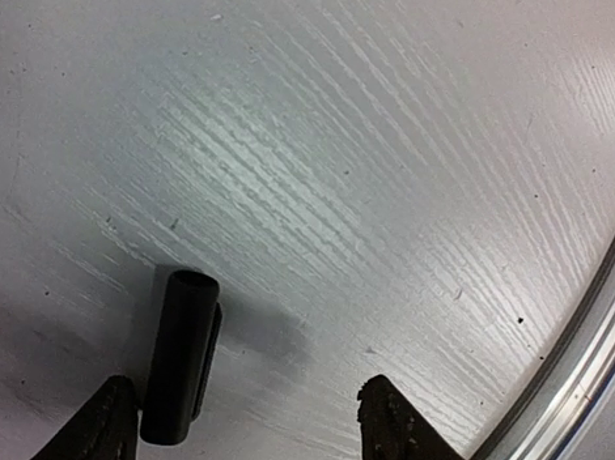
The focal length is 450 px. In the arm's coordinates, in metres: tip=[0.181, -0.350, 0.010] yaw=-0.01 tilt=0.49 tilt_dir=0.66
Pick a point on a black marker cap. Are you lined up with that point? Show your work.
Black marker cap: at (181, 354)
Going straight down, the gripper lands at: (237, 370)
Offset right in the image ≈ -0.015 m
Offset up in the image ≈ 0.014 m
Image right, in the arm's axes = (cos(yaw), sin(yaw)) = (cos(-0.01), sin(-0.01)) = (1.000, -0.010)
Image up, in the arm's axes = (-sin(yaw), cos(yaw)) = (0.010, 1.000)
Move = offset right × image right + offset up × image up = -0.015 × (1.000, -0.010) + 0.014 × (0.010, 1.000) = (-0.015, 0.014) m
New position = tip + move = (0.181, -0.350) + (-0.015, 0.014) = (0.166, -0.336) m
Distance to move = √((-0.015)² + 0.014²) = 0.021 m
Lined up (within 0.02 m)? 0.021 ≥ 0.02, so no
